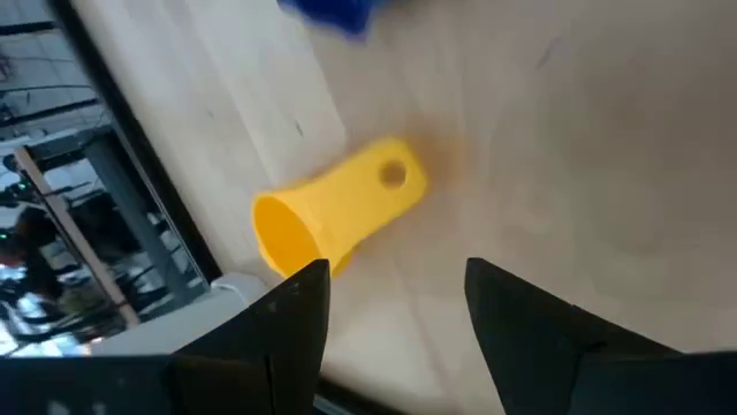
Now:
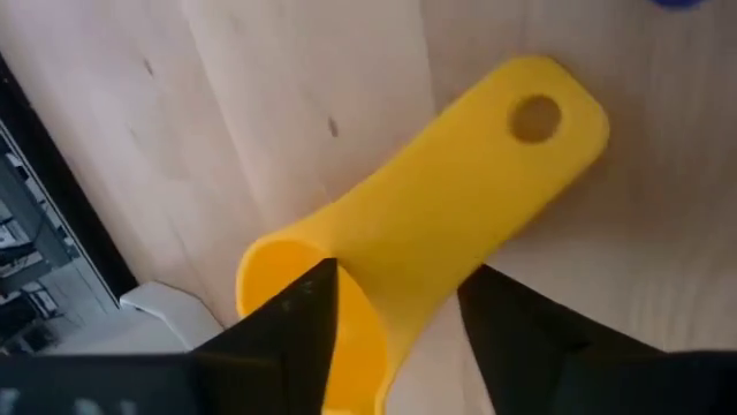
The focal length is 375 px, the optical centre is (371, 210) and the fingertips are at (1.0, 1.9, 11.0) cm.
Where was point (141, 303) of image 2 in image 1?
[222, 282]
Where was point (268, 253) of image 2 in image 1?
[267, 205]
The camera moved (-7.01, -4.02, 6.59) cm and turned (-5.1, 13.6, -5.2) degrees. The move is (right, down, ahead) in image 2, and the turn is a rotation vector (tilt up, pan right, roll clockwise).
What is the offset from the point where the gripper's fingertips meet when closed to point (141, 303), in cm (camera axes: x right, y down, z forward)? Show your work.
Same point in image 1: (222, 282)
Lens distortion: small
Corrected for the turn = (222, 282) rotated by (5.1, -13.6, 5.2) degrees = (103, 235)
Parallax in y = 235 − 303 = -68 px
Pixels from centre = 235 − 210 = 25 px
Depth = (focal length × move down − pixels from centre × move ahead) / parallax = (375 × (-4.02) − 25 × 6.59) / (-68) = (-1507.5 − 164.75) / (-68) = -1672.25 / (-68) = 24.6 cm
Right of the camera ≈ -15.3 cm
Down from the camera ≈ 6.2 cm
Offset = (right, down, depth) − fingertips = (-15.3, 6.2, 24.6) − (1.0, 1.9, 11.0) = (-16.3, 4.3, 13.6) cm
Between the fingers? no
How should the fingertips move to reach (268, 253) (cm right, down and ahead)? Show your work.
Same point in image 1: (267, 205)
Lens distortion: small
Corrected for the turn = (267, 205) rotated by (5.1, -13.6, 5.2) degrees = (164, 154)
Parallax in x = 164 − 268 = -104 px
Pixels from centre = 164 − 371 = -207 px
Depth = (focal length × move right − pixels from centre × move ahead) / parallax = (375 × (-7.01) − (-207) × 6.59) / (-104) = (-2628.75 − (-1364.13)) / (-104) = -1264.62 / (-104) = 12.2 cm
Right of the camera = (x − centre x) × depth / focal length = (268 − 371) × 12.2 / 375 = -3.4 cm
Down from the camera = (y − centre y) × depth / focal length = (253 − 210) × 12.2 / 375 = 1.4 cm
Offset = (right, down, depth) − fingertips = (-3.4, 1.4, 12.2) − (1.0, 1.9, 11.0) = (-4.4, -0.5, 1.2) cm
Between the fingers? maybe
